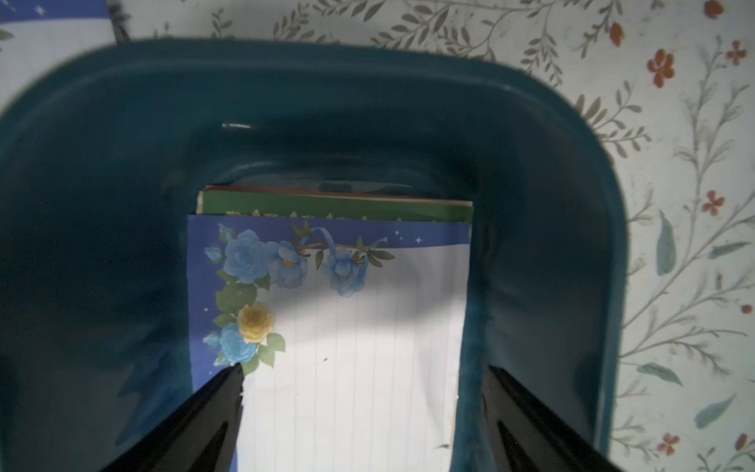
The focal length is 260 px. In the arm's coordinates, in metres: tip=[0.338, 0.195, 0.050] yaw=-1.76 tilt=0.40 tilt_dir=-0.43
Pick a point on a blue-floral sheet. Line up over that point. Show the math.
Blue-floral sheet: pixel (358, 328)
Spot straight below the gripper: (360, 336)
Offset right in the image ≈ -0.001 m
Offset up in the image ≈ 0.004 m
Image right, in the arm's axes = (cos(yaw), sin(yaw)) = (cos(-1.76), sin(-1.76)) = (-0.188, -0.982)
Image up, in the arm's axes = (-sin(yaw), cos(yaw)) = (0.982, -0.188)
Move = offset right × image right + offset up × image up = -0.001 × (-0.188, -0.982) + 0.004 × (0.982, -0.188) = (0.004, 0.000) m
Goal = tip + move = (0.338, 0.195) + (0.004, 0.000) = (0.342, 0.195) m
Length of the move = √(0.004² + 0.000²) = 0.004 m
Lined up to begin with (within 0.02 m)? 0.004 < 0.02, so yes
